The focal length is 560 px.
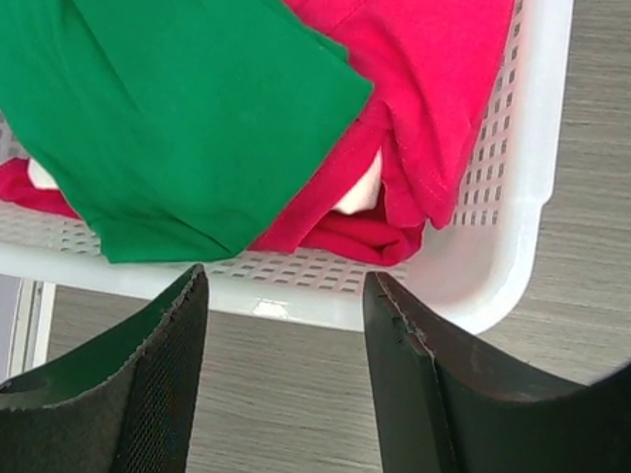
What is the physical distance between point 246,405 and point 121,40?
22.6cm

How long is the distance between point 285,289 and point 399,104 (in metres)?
0.099

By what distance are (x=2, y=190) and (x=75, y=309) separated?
92mm

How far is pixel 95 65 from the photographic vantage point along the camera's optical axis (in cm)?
26.8

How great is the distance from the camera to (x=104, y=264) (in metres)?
0.260

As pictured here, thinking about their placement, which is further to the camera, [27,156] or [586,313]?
[27,156]

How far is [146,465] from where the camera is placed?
3.40 inches

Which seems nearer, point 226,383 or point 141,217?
point 141,217

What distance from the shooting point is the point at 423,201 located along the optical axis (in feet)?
0.929

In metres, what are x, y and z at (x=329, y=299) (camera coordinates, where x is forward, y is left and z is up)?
(0.241, -0.006, -0.027)

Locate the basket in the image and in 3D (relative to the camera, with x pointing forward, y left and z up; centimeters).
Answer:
(529, 223), at (22.4, -8.6, 0.6)

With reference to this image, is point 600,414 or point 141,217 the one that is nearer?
point 600,414

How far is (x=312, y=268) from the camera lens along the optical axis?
0.278 metres

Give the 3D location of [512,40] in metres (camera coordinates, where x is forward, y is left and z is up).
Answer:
(0.241, -0.086, 0.086)

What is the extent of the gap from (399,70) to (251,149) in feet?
0.250

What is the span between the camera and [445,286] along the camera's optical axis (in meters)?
0.248

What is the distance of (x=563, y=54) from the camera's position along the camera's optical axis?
22.2cm

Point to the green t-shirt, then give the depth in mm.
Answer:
(145, 82), 257 mm

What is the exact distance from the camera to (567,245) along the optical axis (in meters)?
0.320
